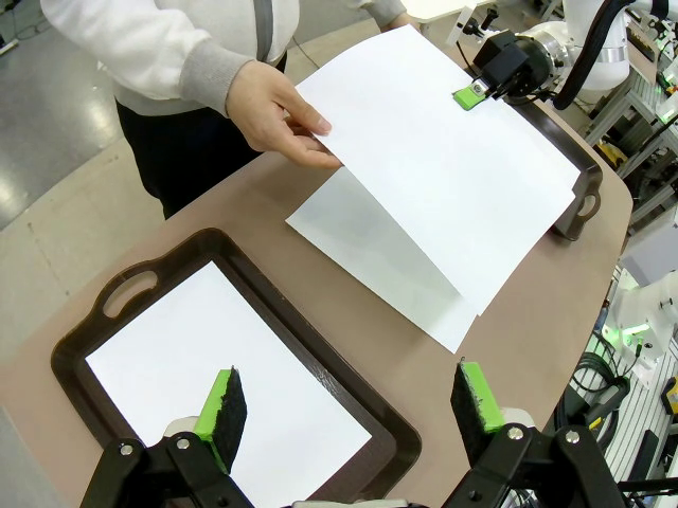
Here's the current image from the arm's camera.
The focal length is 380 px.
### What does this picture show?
A person and a robot arm hold white sheets of paper over a brown table with dark trays, seen from between a gripper's black and green fingers.

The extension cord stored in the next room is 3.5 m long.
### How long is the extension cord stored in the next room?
The extension cord is 3.5 m long.

### the loose sheet at 371,238 or pixel 630,165 nearer to camera
loose sheet at 371,238

